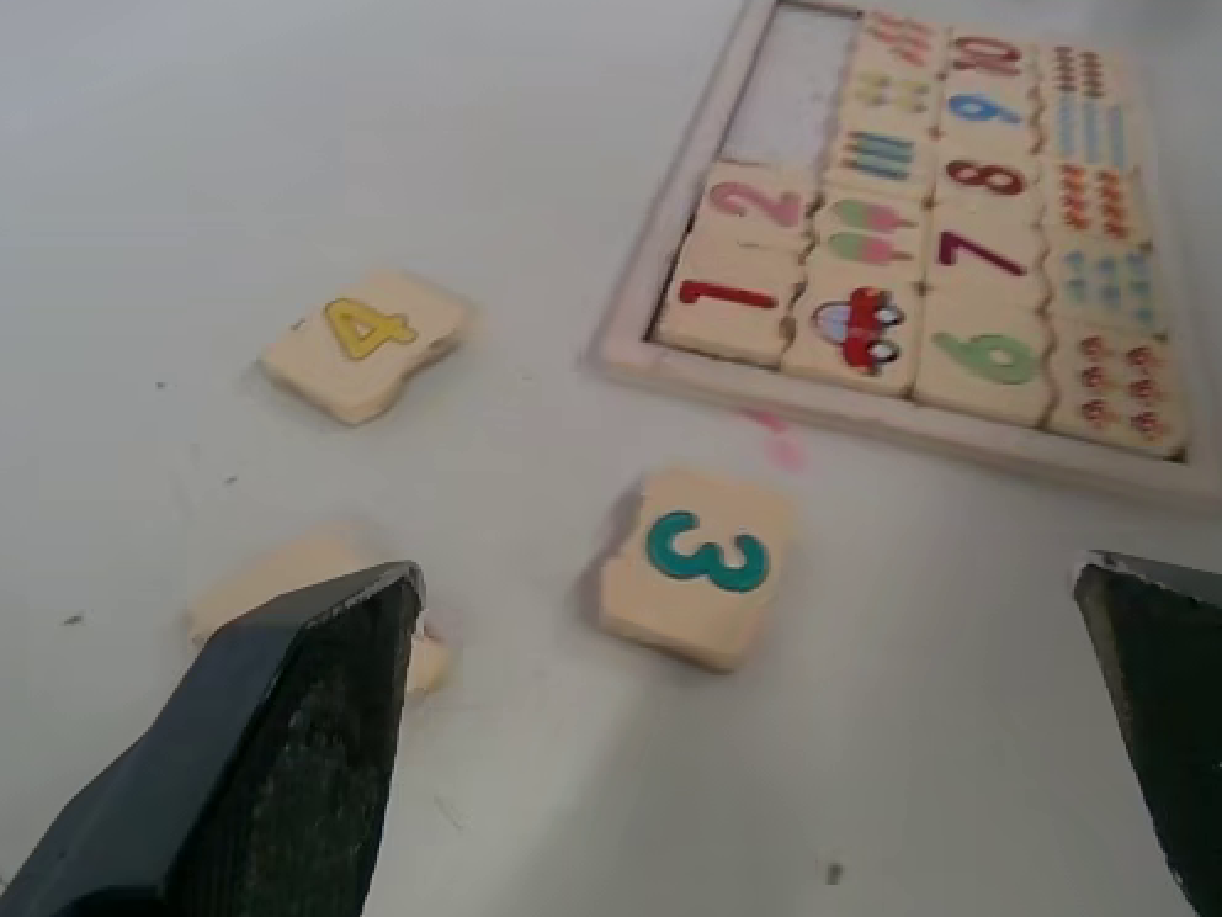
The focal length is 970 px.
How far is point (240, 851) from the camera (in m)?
0.06
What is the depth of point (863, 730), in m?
0.15
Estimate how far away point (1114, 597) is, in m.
0.10
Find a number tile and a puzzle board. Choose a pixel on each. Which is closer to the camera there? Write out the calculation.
Number tile: pixel (981, 353), depth ~ 20.7 cm
Puzzle board: pixel (902, 242), depth ~ 23.1 cm
Depths: 20.7 < 23.1
Closer to the camera: number tile
